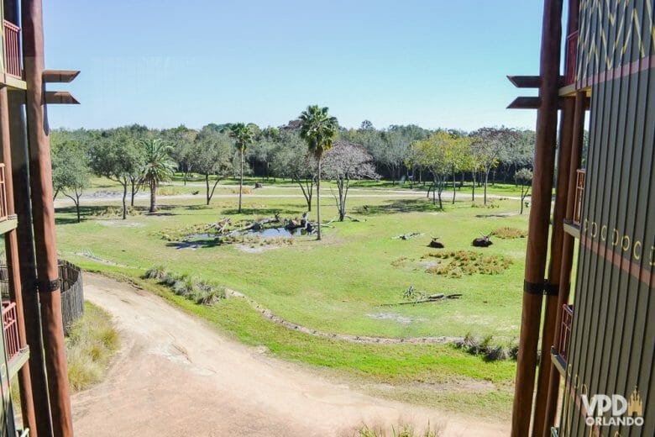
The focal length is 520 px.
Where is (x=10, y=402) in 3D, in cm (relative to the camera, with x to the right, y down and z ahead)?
(-396, 229, 648)

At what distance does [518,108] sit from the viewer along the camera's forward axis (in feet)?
27.2

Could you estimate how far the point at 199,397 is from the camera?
1218 cm

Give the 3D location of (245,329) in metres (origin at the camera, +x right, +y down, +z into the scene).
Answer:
(-2.71, 3.68, 17.17)

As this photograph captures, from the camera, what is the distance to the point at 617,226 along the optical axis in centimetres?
526

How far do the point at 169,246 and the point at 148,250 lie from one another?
133 cm

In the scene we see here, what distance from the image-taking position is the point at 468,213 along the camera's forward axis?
1688 inches

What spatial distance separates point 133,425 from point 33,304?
3840 millimetres

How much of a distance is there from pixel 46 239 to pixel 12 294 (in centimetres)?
97

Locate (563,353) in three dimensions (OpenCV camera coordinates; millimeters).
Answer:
(3455, 1970, 7590)

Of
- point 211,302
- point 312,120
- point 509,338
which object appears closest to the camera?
point 509,338

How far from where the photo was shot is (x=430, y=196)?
56.8 m

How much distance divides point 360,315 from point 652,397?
48.1 feet

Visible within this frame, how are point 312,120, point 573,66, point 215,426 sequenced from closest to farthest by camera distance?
point 573,66 < point 215,426 < point 312,120

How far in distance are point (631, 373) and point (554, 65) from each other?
475cm

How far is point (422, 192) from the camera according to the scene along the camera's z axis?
6103 cm

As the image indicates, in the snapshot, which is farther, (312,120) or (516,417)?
(312,120)

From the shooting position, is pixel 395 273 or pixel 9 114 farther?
pixel 395 273

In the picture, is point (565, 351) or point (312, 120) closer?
point (565, 351)

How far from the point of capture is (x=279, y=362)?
14.8 meters

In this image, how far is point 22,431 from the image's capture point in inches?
296

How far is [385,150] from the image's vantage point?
230ft

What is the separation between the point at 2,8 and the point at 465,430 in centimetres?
1099
